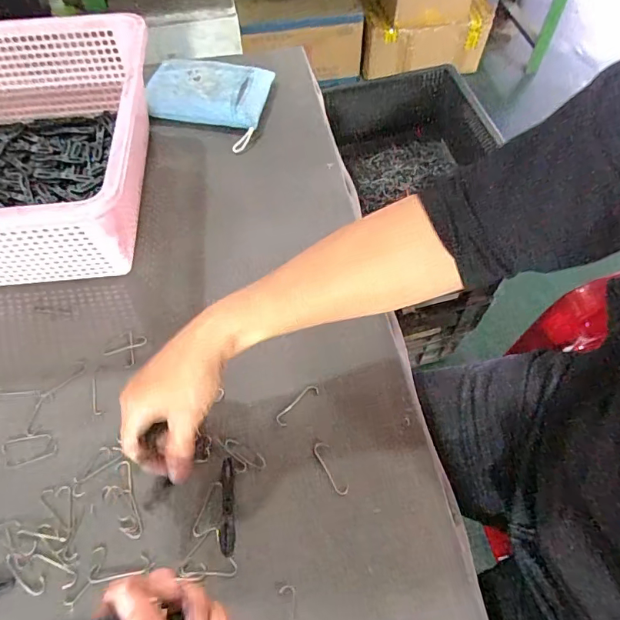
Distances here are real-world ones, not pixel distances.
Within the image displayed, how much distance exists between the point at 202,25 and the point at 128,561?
153.8 centimetres

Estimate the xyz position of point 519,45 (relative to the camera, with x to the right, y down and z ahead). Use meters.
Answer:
(0.870, -1.097, 1.934)

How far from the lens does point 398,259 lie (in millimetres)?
334

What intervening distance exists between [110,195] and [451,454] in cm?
40.9

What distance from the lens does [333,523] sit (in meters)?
0.360

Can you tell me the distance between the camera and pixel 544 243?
350 millimetres

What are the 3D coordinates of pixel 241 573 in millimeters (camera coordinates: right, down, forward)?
(-50, 193, 341)

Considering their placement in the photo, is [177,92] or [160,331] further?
[177,92]

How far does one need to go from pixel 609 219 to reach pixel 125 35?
53.6 cm

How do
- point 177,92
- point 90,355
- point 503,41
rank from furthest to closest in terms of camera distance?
1. point 503,41
2. point 177,92
3. point 90,355

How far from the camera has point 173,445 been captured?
1.105ft

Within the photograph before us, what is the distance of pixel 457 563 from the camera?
0.344 m

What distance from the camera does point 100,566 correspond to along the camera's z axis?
34.5 centimetres

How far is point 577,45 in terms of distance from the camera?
2.094 m

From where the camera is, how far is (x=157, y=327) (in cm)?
45.3

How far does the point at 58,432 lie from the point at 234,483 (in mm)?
161

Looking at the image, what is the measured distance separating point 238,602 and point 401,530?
0.129 metres

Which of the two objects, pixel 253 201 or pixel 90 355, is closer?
pixel 90 355

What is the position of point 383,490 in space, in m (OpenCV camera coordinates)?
(0.058, 0.144, 0.371)

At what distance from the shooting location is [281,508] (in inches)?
14.38

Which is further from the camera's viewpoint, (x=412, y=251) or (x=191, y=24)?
(x=191, y=24)

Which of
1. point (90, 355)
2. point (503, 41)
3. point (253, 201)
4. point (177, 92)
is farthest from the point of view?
point (503, 41)

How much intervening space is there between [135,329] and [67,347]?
64 mm
